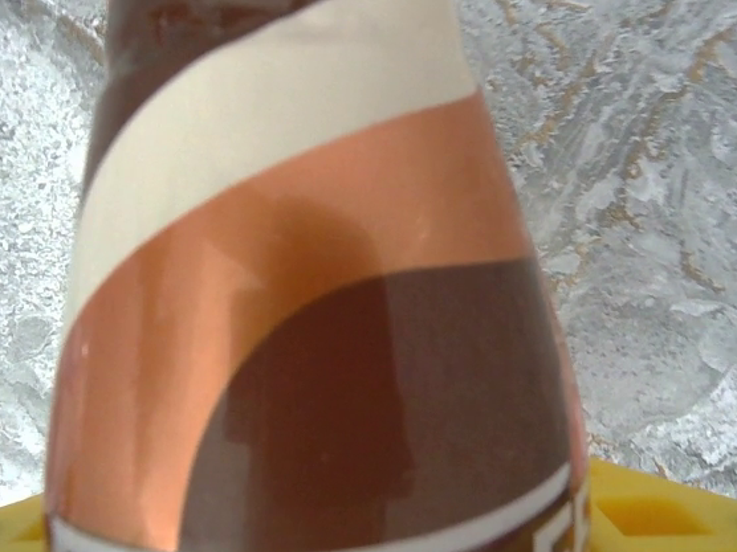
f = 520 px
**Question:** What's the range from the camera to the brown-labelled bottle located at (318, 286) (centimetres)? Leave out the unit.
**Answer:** 5.1

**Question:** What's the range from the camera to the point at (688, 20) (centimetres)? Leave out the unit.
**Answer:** 15.7

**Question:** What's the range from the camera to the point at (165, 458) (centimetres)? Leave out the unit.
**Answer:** 4.9

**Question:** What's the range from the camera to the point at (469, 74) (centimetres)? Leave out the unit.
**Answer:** 15.4

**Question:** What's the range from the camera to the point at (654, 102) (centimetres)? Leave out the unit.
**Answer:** 15.7

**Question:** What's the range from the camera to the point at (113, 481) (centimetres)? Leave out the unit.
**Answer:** 5.0

